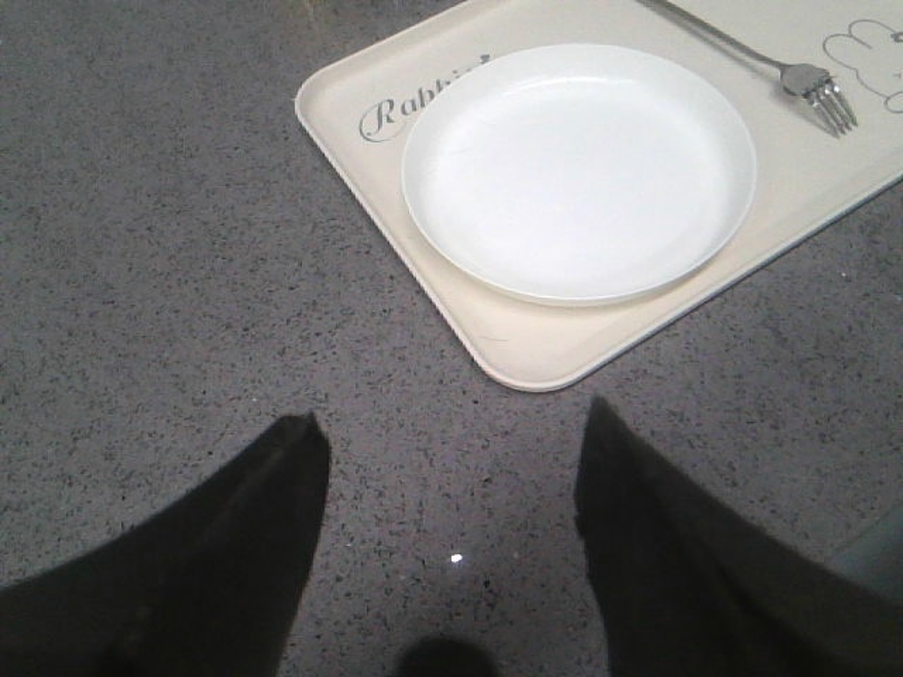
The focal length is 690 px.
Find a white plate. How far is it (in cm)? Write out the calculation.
Position in the image: (579, 175)
Endpoints: (402, 174), (755, 174)
Size in pixels = 755 - 402 = 353 px
Actual size: about 18.2 cm
Distance = focal length * actual size / size in pixels = 690 * 18.2 / 353 = 35.6 cm
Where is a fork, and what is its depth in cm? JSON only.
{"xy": [807, 81], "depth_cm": 40.0}
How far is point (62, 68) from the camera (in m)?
0.495
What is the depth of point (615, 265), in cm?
34.7
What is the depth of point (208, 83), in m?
0.468
